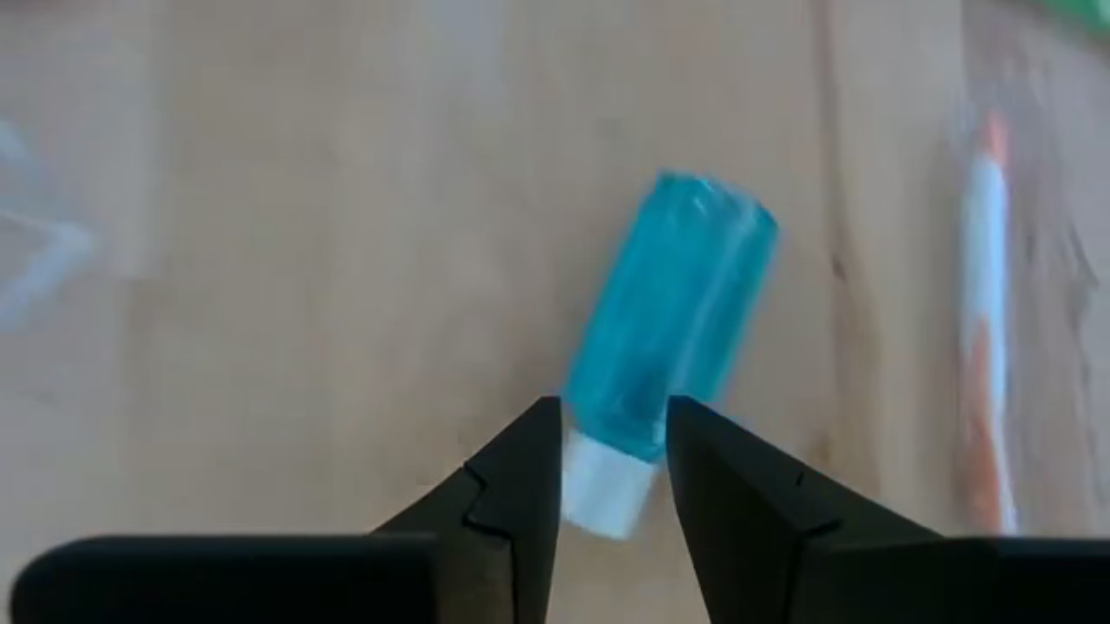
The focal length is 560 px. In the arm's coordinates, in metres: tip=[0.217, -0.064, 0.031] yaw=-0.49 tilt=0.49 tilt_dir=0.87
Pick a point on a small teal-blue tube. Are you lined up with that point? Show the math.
Small teal-blue tube: at (668, 349)
Where the gripper would land: (590, 410)
Error right in the picture ≈ 0.019 m
Error up in the picture ≈ 0.015 m
Picture right, in the arm's axes = (cos(yaw), sin(yaw)) = (cos(-0.49), sin(-0.49)) = (0.882, -0.471)
Picture up, in the arm's axes = (-sin(yaw), cos(yaw)) = (0.471, 0.882)
Move = error right × picture right + error up × picture up = 0.019 × (0.882, -0.471) + 0.015 × (0.471, 0.882) = (0.024, 0.004) m
Target = tip + move = (0.217, -0.064) + (0.024, 0.004) = (0.241, -0.060) m
Distance to move = √(0.024² + 0.004²) = 0.024 m
Lined up (within 0.02 m)? 0.024 ≥ 0.02, so no
